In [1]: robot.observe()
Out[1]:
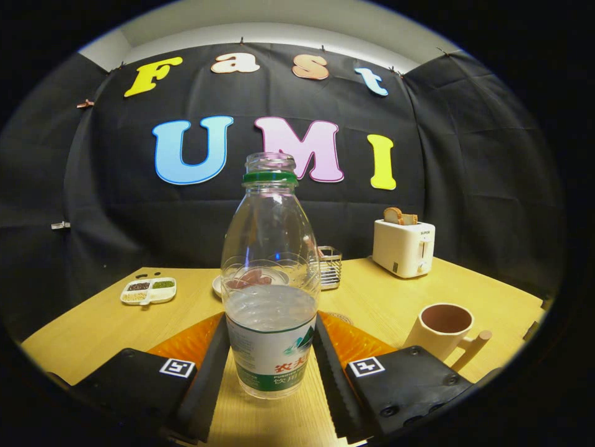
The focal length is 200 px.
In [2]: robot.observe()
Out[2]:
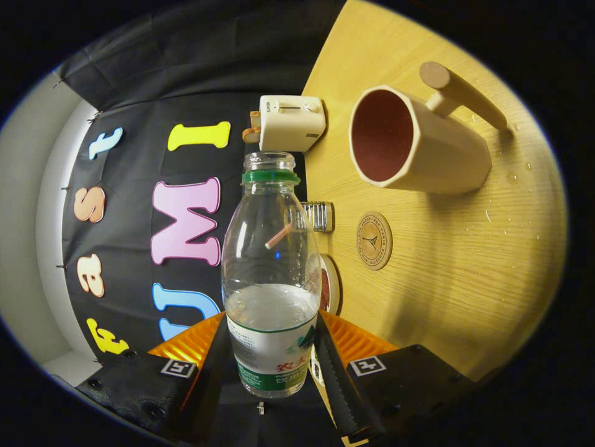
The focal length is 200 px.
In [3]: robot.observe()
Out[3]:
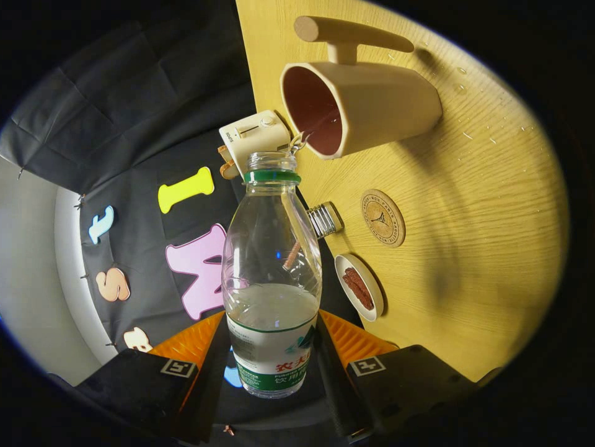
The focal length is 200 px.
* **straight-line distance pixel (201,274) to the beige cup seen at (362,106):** 75 centimetres
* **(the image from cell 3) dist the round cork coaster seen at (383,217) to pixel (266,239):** 21 centimetres
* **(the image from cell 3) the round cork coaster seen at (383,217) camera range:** 26 centimetres
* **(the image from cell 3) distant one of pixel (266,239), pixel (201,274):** pixel (201,274)
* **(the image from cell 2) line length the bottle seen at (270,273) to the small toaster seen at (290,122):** 43 centimetres
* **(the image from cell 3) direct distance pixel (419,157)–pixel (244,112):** 100 centimetres
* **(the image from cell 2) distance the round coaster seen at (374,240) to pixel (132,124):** 124 centimetres
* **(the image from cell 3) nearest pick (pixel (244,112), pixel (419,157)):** pixel (419,157)
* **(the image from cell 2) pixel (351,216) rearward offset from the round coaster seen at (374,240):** 8 centimetres
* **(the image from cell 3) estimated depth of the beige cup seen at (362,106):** 8 centimetres
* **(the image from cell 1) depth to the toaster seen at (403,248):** 50 centimetres
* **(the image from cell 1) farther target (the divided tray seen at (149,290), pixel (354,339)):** the divided tray seen at (149,290)
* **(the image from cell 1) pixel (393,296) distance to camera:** 41 centimetres
